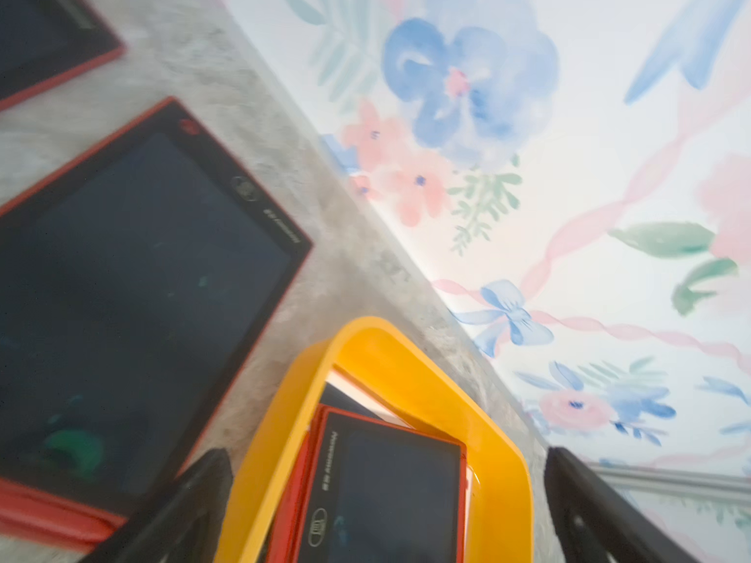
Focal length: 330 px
- Is the red tablet at column 104, row 297 left or right of the robot hand? Tell me briefly.
- Pretty sure it's left.
- For alignment with the writing tablet at column 16, row 34, would you move the gripper left or right? Tell me briefly.
- From what I can see, left.
- how far forward must the claw go to be level with the writing tablet at column 16, row 34
Measure in cm. Tell me briefly.
- Still 15 cm.
- Which direction, up or down in its own view, must the hand go to point right at the writing tablet at column 16, row 34? Tell me briefly.
- That's a move up.
- How far forward along the gripper's pointing direction does the red tablet at column 104, row 297 sit relative to the gripper's fingertips (cm)? Tell me briefly.
- Roughly 9 cm ahead of the tips.
